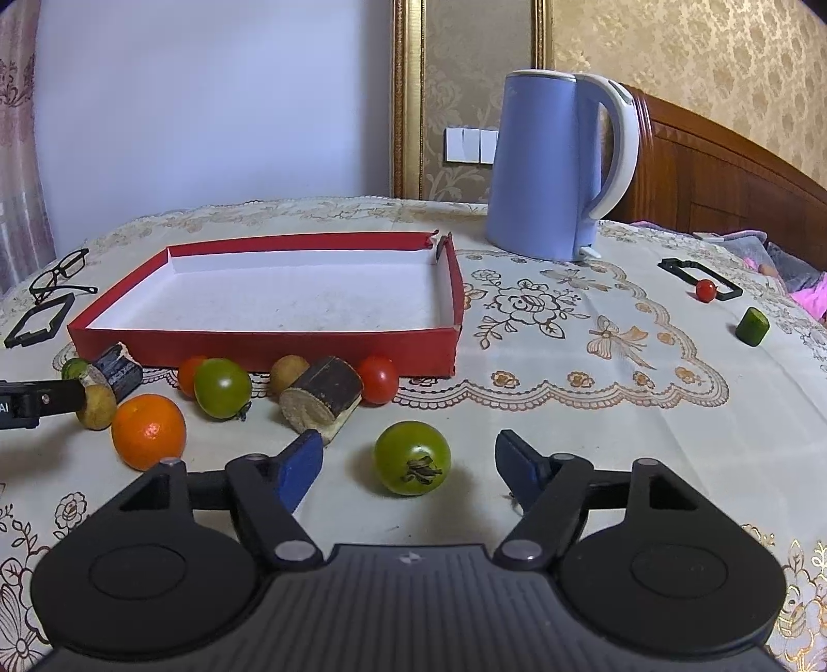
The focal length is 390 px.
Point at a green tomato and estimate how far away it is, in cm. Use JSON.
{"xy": [413, 458], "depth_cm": 15.1}
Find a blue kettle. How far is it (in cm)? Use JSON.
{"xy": [547, 166], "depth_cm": 37.3}
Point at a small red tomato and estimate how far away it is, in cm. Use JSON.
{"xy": [705, 288], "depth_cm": 34.1}
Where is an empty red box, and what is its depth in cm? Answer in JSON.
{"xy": [269, 342], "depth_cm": 21.7}
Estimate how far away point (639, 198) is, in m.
0.859
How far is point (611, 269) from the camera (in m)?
0.412
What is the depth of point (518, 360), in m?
0.253
